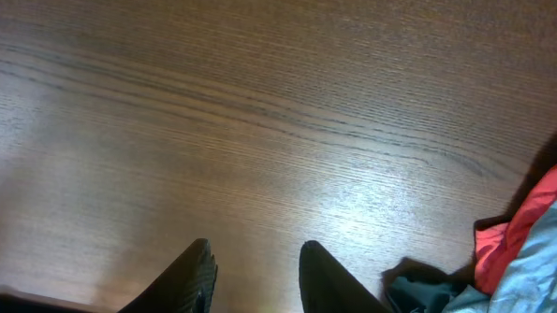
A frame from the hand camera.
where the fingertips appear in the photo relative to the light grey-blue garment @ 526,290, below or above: Above.
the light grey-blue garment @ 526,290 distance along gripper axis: 4.6 in.
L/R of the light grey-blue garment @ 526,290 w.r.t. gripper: Right.
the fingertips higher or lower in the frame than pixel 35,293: Higher.
